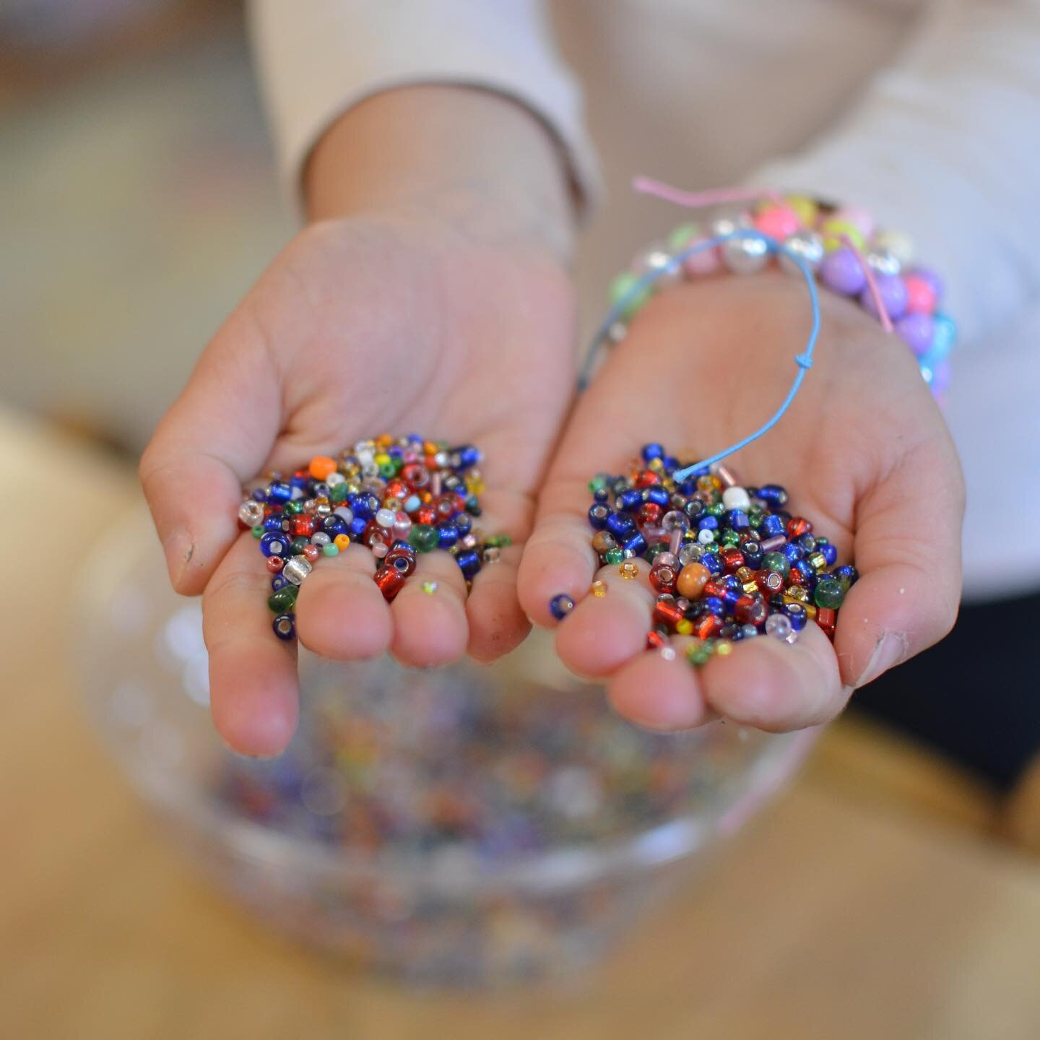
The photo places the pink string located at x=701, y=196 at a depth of 0.339 m.
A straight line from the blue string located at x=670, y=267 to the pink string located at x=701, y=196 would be 0.027 m long.
